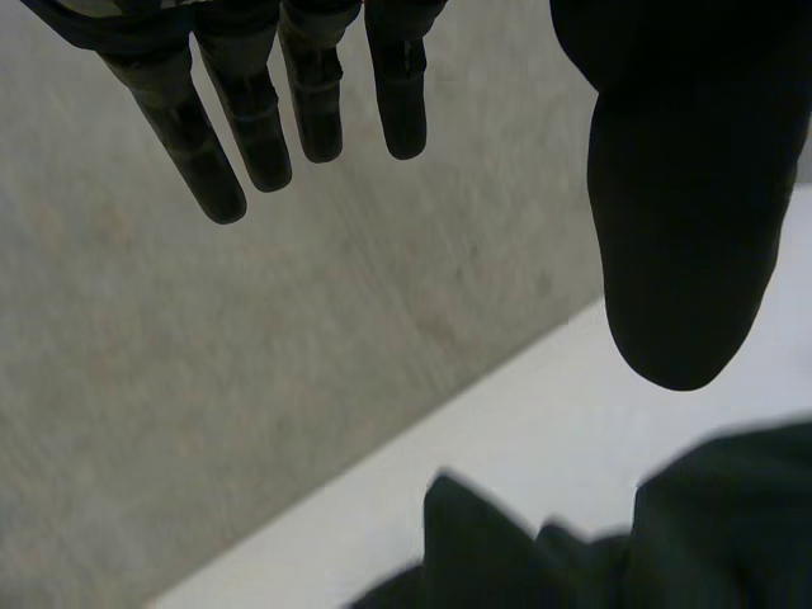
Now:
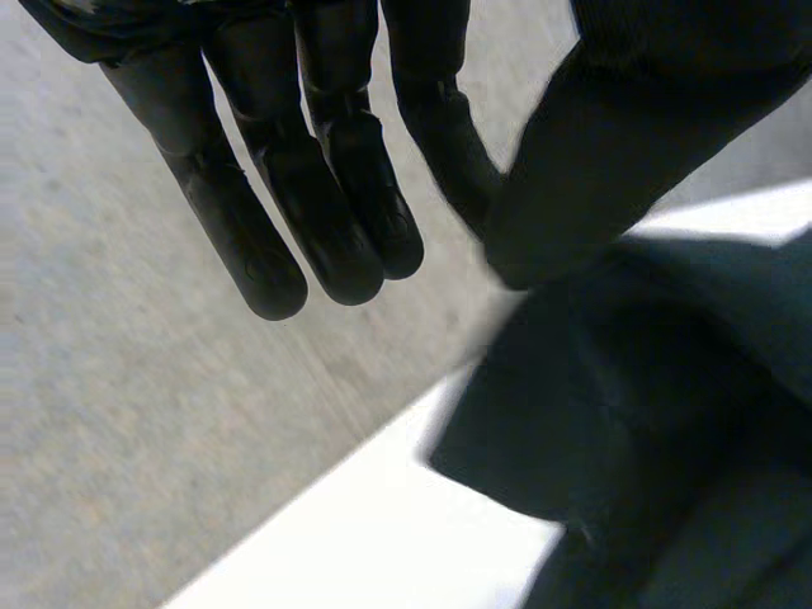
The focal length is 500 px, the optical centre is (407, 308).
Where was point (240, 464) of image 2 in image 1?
[326, 413]
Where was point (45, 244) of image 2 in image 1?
[155, 175]
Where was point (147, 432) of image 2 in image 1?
[241, 371]
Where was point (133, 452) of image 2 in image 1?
[226, 390]
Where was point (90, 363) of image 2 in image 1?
[191, 298]
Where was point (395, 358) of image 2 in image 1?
[484, 321]
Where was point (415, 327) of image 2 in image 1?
[507, 291]
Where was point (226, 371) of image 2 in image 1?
[319, 318]
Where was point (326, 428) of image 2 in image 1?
[411, 385]
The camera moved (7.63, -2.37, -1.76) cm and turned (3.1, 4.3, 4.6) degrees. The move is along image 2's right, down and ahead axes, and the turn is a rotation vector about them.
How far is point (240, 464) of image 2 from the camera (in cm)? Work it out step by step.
Match in image 1: (326, 413)
Lens distortion: small
With the camera's turn undone = (326, 413) rotated by (-3.1, -4.3, -4.6) degrees = (296, 451)
Shift in x = 296 - 240 = 56 px
Pixels from centre = 296 - 407 = -111 px
Depth = (focal length * move right - pixels from centre * move ahead) / shift = (500 * 7.63 - (-111) * (-1.76)) / 56 = (3815 - 195.36) / 56 = 3619.64 / 56 = 64.6 cm
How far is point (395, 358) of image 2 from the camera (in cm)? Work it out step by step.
Match in image 1: (484, 321)
Lens distortion: small
With the camera's turn undone = (484, 321) rotated by (-3.1, -4.3, -4.6) degrees = (448, 343)
Shift in x = 448 - 395 = 53 px
Pixels from centre = 448 - 407 = 41 px
Depth = (focal length * move right - pixels from centre * move ahead) / shift = (500 * 7.63 - 41 * (-1.76)) / 53 = (3815 - (-72.16)) / 53 = 3887.16 / 53 = 73.3 cm
